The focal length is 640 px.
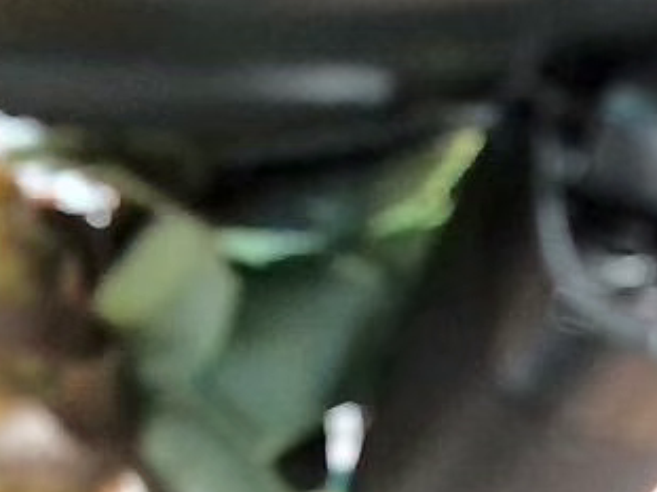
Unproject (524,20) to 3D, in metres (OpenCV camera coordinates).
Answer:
(0.015, -0.016, 0.052)

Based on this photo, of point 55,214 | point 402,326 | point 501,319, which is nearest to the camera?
point 501,319

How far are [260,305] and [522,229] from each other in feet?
0.16

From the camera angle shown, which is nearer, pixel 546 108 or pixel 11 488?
pixel 546 108

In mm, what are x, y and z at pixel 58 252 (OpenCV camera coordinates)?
(-44, 1, 106)

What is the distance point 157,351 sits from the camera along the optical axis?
0.10m

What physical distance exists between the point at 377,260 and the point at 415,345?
0.02m

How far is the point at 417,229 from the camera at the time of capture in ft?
0.28

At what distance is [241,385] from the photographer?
0.10m

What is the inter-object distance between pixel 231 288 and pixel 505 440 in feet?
0.16

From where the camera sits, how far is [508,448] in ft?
0.19

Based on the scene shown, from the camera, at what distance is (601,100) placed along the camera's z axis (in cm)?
5.3

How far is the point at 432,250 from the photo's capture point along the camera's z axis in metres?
0.08

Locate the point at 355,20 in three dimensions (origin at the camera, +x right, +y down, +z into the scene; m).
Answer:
(0.002, -0.016, 0.052)

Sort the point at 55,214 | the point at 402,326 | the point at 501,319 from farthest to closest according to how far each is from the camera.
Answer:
the point at 55,214
the point at 402,326
the point at 501,319

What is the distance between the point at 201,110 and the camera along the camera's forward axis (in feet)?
0.20

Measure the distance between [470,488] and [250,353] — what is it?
0.04 metres

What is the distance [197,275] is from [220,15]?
0.154 feet

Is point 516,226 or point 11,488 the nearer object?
point 516,226

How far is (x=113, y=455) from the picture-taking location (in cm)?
9.7

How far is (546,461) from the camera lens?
0.06 metres

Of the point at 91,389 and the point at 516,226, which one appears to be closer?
the point at 516,226

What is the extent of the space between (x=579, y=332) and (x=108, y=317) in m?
0.07
